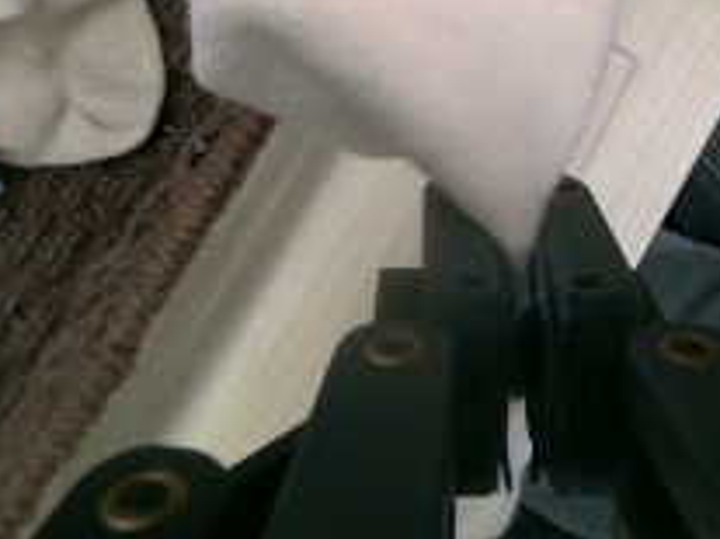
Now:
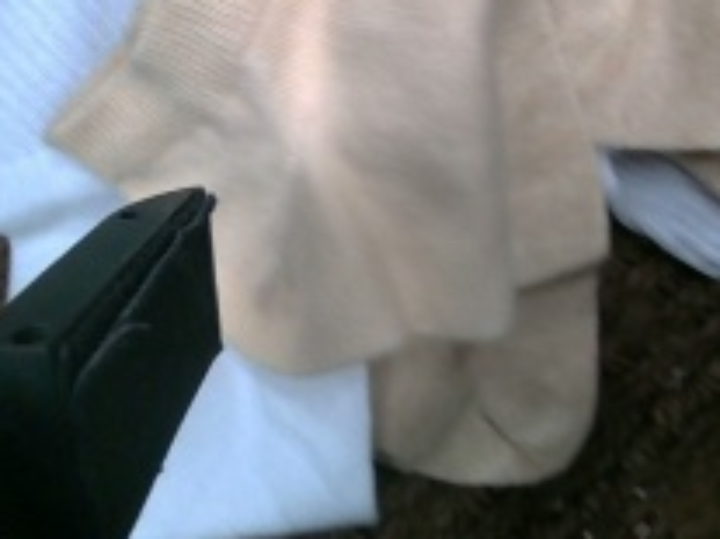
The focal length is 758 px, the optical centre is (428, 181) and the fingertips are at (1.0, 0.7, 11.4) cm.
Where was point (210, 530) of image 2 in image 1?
out of view
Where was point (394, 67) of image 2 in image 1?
out of view
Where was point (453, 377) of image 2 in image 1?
[44, 85]
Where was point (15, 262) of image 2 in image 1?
out of view
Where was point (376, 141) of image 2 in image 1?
out of view
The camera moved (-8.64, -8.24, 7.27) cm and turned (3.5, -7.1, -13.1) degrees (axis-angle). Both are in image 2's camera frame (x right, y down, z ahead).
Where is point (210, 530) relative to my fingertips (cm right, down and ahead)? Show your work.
Same point in image 1: out of view, so can't triangulate
Estimated depth ~ 16.3 cm
Right of the camera = (x - centre x) * depth / focal length = (210 - 428) * 16.3 / 758 = -4.7 cm
Down from the camera = (y - centre y) * depth / focal length = (530 - 181) * 16.3 / 758 = 7.5 cm
From the fingertips = (right, down, depth) - fingertips = (-4.7, 7.5, 16.3) - (1.0, 0.7, 11.4) = (-5.7, 6.8, 4.9) cm
Between the fingers? no
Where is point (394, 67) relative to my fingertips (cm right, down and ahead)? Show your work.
Same point in image 1: out of view, so can't triangulate
Estimated depth ~ 12.3 cm
Right of the camera = (x - centre x) * depth / focal length = (394 - 428) * 12.3 / 758 = -0.6 cm
Down from the camera = (y - centre y) * depth / focal length = (67 - 181) * 12.3 / 758 = -1.8 cm
From the fingertips = (right, down, depth) - fingertips = (-0.6, -1.8, 12.3) - (1.0, 0.7, 11.4) = (-1.6, -2.5, 0.9) cm
Between the fingers? no
